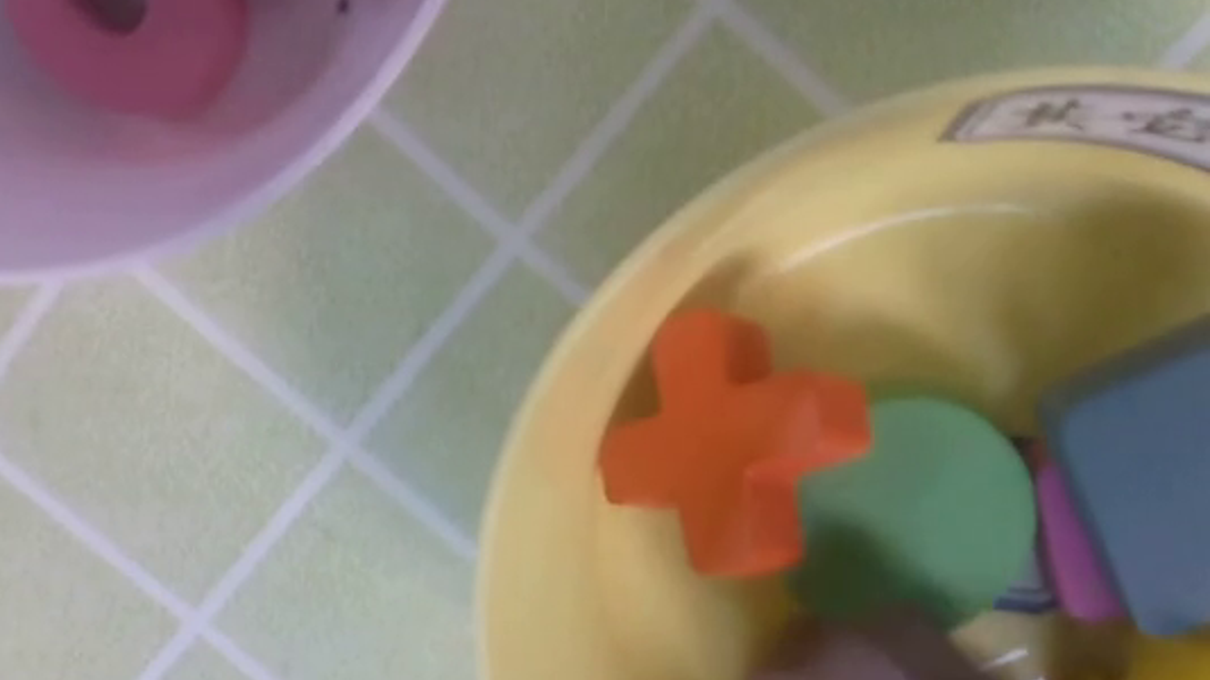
Input: How wide does the green disc measure? Answer in m. A rough figure will do. Number only.
Output: 0.03
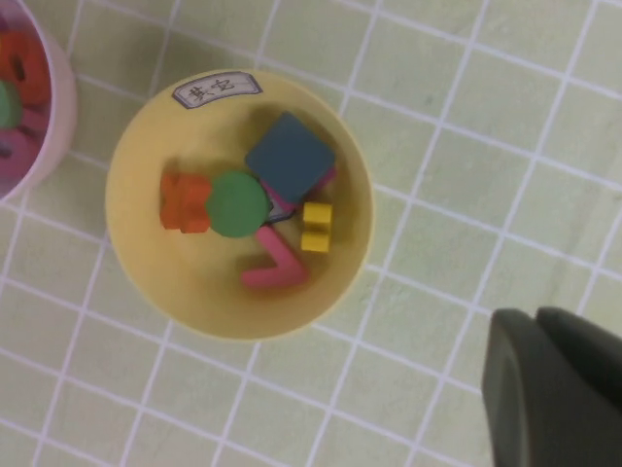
Input: How wide does the yellow bowl measure? Answer in m. A rough figure will do. Number only.
Output: 0.12
